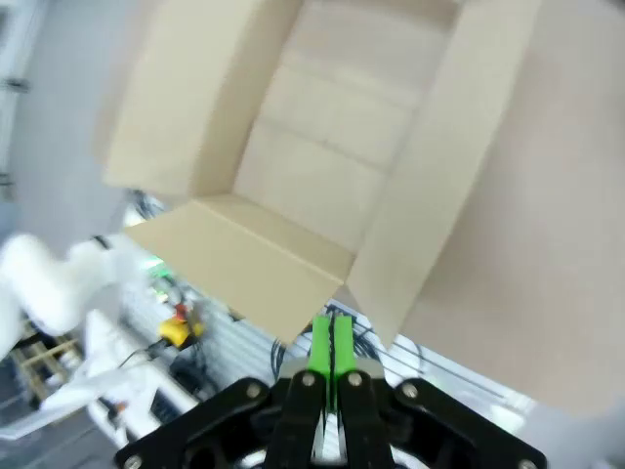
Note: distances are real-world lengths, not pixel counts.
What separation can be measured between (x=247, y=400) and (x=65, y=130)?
2929 mm

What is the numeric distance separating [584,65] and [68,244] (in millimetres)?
3025

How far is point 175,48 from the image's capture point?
0.366 metres

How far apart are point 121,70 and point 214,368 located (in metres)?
0.763

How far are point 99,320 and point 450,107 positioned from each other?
109.5 centimetres

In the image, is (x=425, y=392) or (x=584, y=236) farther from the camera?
(x=584, y=236)

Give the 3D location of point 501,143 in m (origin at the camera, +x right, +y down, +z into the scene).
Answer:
(0.239, -0.129, 0.398)

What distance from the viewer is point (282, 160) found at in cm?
52.1

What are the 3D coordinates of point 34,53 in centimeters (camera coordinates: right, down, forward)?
(-274.9, -187.2, 231.2)

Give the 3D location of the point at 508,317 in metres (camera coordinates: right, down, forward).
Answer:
(0.265, 0.100, 0.430)

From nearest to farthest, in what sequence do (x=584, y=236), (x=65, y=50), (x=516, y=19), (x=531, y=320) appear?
1. (x=516, y=19)
2. (x=584, y=236)
3. (x=531, y=320)
4. (x=65, y=50)

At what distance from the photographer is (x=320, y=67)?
0.474 meters

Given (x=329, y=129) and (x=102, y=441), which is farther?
(x=102, y=441)

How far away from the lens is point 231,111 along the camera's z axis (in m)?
0.465

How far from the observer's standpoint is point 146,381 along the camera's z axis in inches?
35.58

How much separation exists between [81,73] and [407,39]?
2609 mm

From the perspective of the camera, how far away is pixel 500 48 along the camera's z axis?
233 millimetres

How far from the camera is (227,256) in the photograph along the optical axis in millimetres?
394

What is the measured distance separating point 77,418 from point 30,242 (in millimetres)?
2644

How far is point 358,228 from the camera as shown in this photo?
1.620 ft

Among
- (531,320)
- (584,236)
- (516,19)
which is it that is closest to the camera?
(516,19)

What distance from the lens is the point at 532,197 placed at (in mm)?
393

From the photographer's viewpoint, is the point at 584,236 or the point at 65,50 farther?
the point at 65,50
